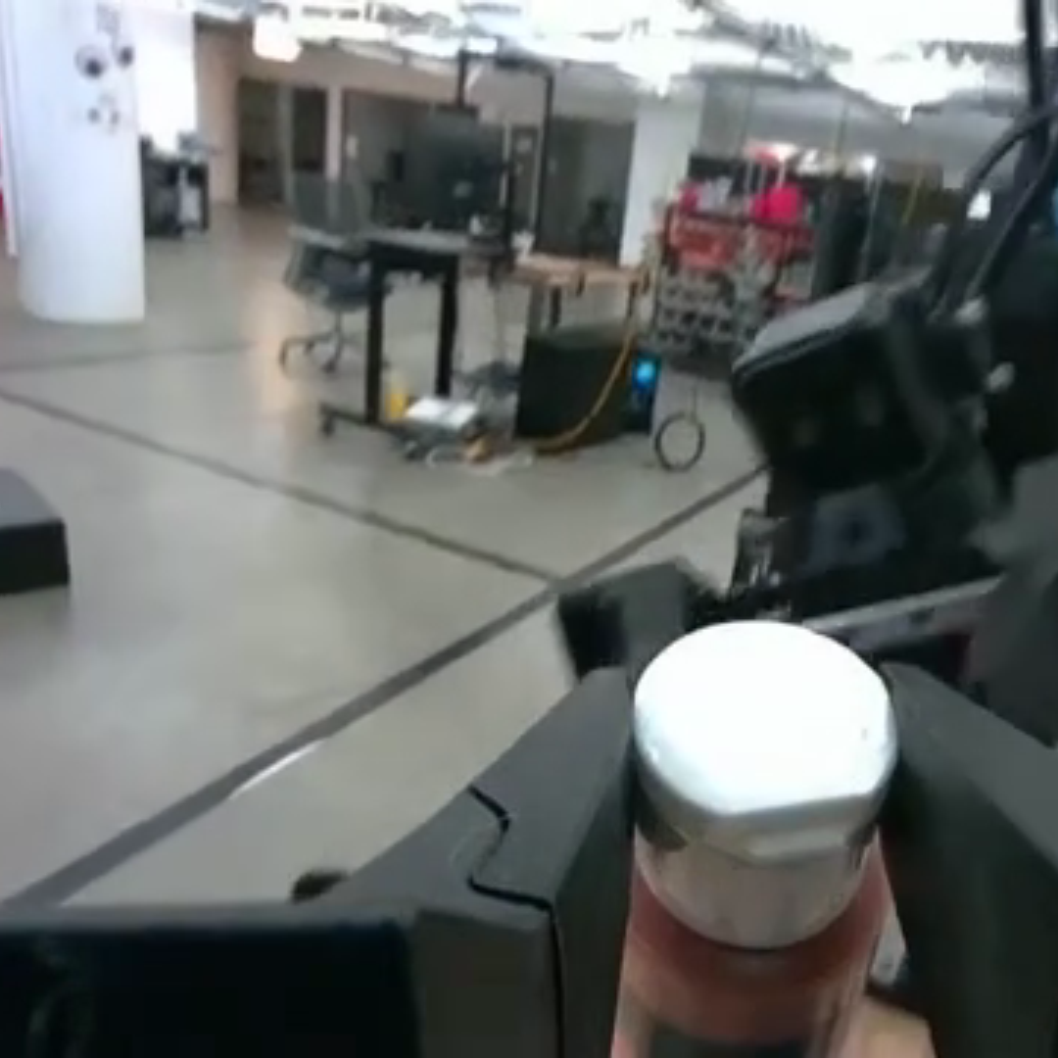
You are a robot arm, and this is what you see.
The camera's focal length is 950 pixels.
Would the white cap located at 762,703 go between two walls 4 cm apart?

Yes.

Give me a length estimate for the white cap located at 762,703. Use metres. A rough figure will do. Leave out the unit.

0.04

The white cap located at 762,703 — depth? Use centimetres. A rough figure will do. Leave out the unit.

9

